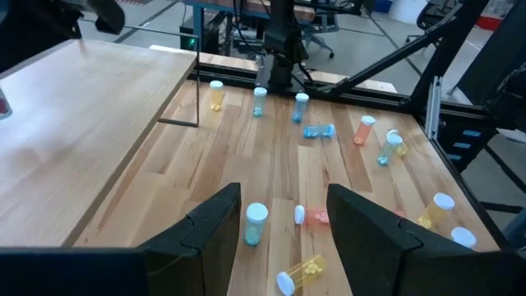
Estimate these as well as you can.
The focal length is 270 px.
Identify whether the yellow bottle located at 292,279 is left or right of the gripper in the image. right
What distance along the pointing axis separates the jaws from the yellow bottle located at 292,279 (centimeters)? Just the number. 16.0
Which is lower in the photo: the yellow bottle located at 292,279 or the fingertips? the yellow bottle located at 292,279
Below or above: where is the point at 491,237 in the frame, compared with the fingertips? below
